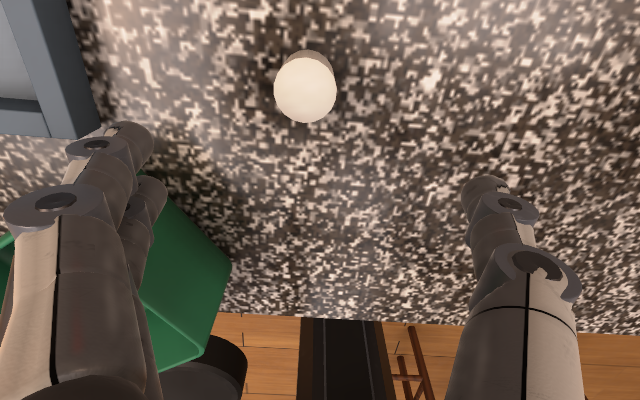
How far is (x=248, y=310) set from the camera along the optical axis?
0.29 metres

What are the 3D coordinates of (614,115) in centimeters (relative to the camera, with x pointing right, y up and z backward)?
(18.7, 5.4, -19.9)

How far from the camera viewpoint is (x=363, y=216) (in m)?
0.24

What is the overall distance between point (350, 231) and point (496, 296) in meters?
0.17

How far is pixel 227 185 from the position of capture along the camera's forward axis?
225 mm

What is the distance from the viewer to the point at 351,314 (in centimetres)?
29.8

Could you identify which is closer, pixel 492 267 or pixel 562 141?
pixel 492 267

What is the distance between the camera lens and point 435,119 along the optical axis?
0.656 feet

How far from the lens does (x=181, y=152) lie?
211 mm

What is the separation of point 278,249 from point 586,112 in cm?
23.1

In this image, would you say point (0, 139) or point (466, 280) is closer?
point (0, 139)

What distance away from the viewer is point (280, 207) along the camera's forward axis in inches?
9.24

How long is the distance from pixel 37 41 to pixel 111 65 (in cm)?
3.3

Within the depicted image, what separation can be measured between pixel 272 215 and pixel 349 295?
0.11 metres

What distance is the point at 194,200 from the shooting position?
23.1 cm

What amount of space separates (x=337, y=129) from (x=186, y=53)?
0.324 feet

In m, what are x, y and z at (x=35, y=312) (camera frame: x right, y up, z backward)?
(-0.043, -0.017, -0.047)

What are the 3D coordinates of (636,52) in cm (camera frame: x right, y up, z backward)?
(18.2, 8.5, -18.0)

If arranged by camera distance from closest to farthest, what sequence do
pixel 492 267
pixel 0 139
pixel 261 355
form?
pixel 492 267
pixel 0 139
pixel 261 355

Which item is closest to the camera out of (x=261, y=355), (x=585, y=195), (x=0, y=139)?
(x=0, y=139)

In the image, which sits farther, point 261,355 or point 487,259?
point 261,355

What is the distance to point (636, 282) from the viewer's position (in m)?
0.28

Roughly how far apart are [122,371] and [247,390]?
2.44m
